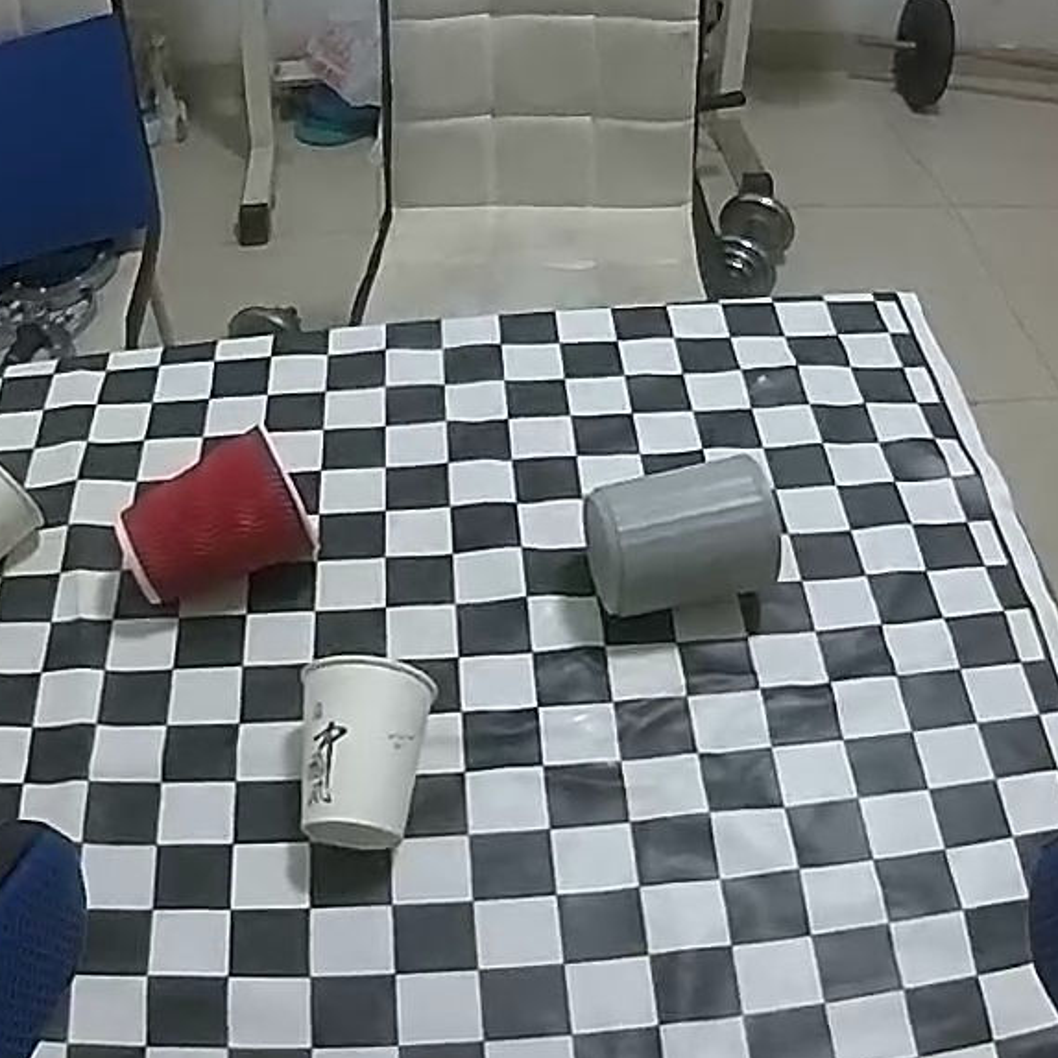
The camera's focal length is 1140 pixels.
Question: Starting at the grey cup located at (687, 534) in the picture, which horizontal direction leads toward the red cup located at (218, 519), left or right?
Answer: Left

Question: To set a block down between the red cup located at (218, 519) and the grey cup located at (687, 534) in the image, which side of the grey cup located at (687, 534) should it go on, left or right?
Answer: Left

